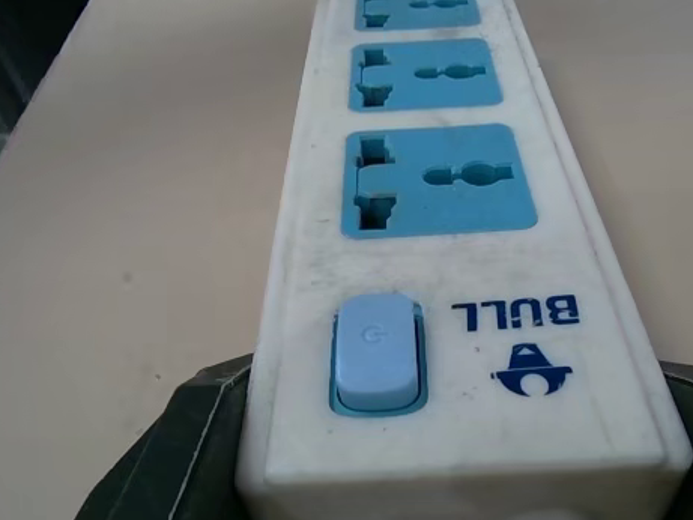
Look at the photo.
camera frame is x right, y down, z forward. where is the switch, in inches?
(-0.1, 0.1, 3.0)
Assuming the axes x right, y down, z forward, what is the location of the power strip in inches relative to the camera?
(0.3, 0.4, 2.9)
